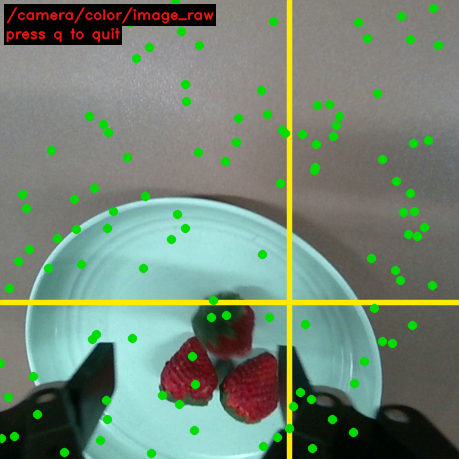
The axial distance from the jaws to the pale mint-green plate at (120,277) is 5.7 centimeters.
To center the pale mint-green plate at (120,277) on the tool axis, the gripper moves 4.8 centimeters left and 3.1 centimeters up.
